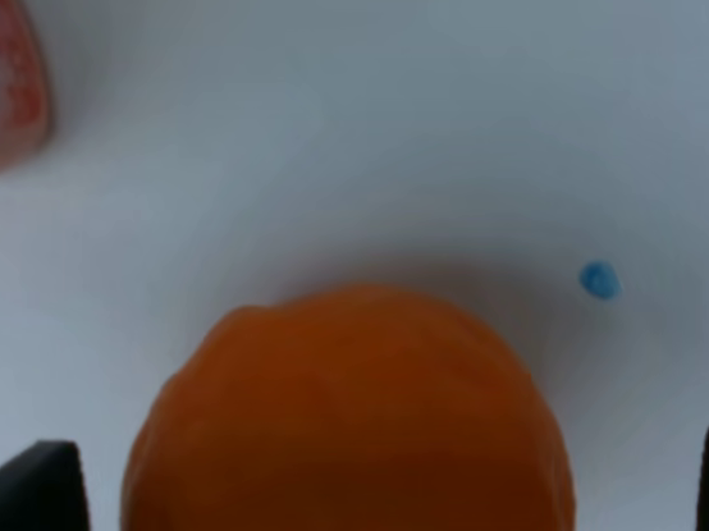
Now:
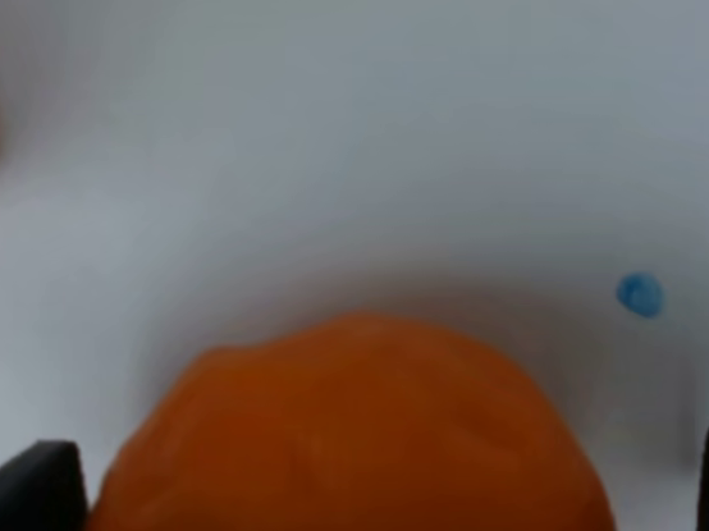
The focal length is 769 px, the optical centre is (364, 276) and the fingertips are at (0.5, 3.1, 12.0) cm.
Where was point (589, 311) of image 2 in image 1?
[556, 292]
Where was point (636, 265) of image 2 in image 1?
[597, 255]
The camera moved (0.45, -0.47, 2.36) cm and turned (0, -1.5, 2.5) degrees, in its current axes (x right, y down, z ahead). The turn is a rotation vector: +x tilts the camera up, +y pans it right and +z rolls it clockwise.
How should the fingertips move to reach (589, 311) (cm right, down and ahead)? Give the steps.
Match in image 1: (556, 292)
Lens distortion: small
Corrected for the turn = (556, 292) rotated by (0, 1.5, -2.5) degrees = (578, 283)
Parallax in y = 283 - 311 = -28 px
Pixels from centre = 283 - 276 = 7 px
Depth = (focal length × move down - pixels from centre × move ahead) / parallax = (769 × (-0.47) - 7 × 2.36) / (-28) = (-361.43 - 16.52) / (-28) = -377.95 / (-28) = 13.5 cm
Right of the camera = (x - centre x) × depth / focal length = (589 - 364) × 13.5 / 769 = 3.9 cm
Down from the camera = (y - centre y) × depth / focal length = (311 - 276) × 13.5 / 769 = 0.6 cm
From the fingertips = (right, down, depth) - fingertips = (3.9, 0.6, 13.5) - (0.5, 3.1, 12.0) = (3.4, -2.5, 1.5) cm
Between the fingers? no
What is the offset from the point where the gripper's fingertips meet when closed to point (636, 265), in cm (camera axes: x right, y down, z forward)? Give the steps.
Match in image 1: (597, 255)
Lens distortion: small
Corrected for the turn = (597, 255) rotated by (0, 1.5, -2.5) degrees = (618, 244)
Parallax in y = 244 - 265 = -21 px
Pixels from centre = 244 - 276 = -32 px
Depth = (focal length × move down - pixels from centre × move ahead) / parallax = (769 × (-0.47) - (-32) × 2.36) / (-21) = (-361.43 - (-75.52)) / (-21) = -285.91 / (-21) = 13.6 cm
Right of the camera = (x - centre x) × depth / focal length = (636 - 364) × 13.6 / 769 = 4.8 cm
Down from the camera = (y - centre y) × depth / focal length = (265 - 276) × 13.6 / 769 = -0.2 cm
From the fingertips = (right, down, depth) - fingertips = (4.8, -0.2, 13.6) - (0.5, 3.1, 12.0) = (4.3, -3.3, 1.6) cm
Between the fingers? no
